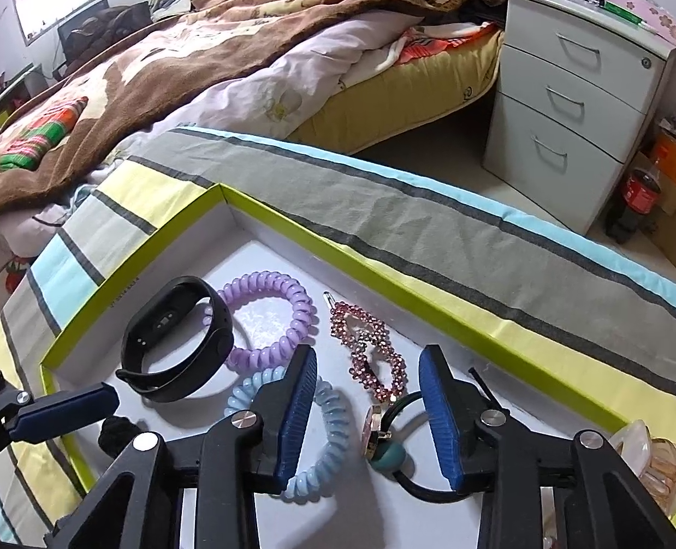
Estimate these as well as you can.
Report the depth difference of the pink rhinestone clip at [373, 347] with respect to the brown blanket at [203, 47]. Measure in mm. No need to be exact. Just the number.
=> -524
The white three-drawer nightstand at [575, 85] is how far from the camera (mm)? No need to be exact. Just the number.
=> 509
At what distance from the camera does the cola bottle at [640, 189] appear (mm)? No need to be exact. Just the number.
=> 558
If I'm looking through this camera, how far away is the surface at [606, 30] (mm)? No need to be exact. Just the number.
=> 359
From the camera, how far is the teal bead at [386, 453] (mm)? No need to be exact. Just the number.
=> 109
